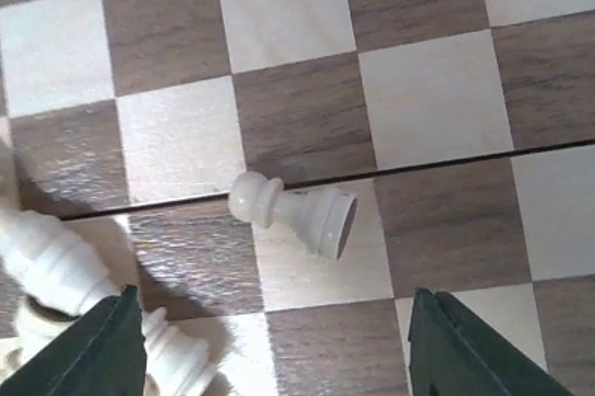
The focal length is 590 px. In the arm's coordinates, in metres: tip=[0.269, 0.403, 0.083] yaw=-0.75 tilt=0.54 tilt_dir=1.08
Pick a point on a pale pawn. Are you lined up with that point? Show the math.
Pale pawn: at (320, 213)
Where the gripper would land: (304, 271)
Error right in the picture ≈ 0.005 m
Error up in the picture ≈ 0.015 m
Picture right, in the arm's axes = (cos(yaw), sin(yaw)) = (cos(-0.75), sin(-0.75)) = (0.732, -0.682)
Picture up, in the arm's axes = (-sin(yaw), cos(yaw)) = (0.682, 0.732)
Move = error right × picture right + error up × picture up = 0.005 × (0.732, -0.682) + 0.015 × (0.682, 0.732) = (0.014, 0.008) m
Goal = tip + move = (0.269, 0.403) + (0.014, 0.008) = (0.283, 0.411) m
Distance to move = √(0.014² + 0.008²) = 0.016 m
Lined up (within 0.02 m)? 0.016 < 0.02, so yes
